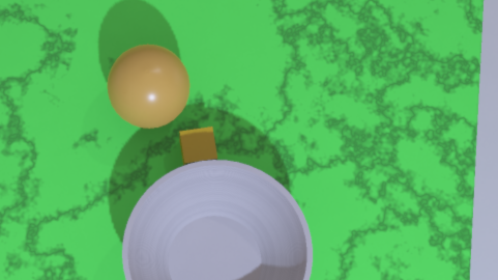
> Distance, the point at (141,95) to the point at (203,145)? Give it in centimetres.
6.6
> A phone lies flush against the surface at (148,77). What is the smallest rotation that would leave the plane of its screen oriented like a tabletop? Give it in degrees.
7
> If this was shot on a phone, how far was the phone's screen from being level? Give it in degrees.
17
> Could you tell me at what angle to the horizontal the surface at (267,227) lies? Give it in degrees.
53
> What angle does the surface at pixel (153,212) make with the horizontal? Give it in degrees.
60
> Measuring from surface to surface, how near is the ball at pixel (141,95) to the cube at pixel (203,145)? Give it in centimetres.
1.0
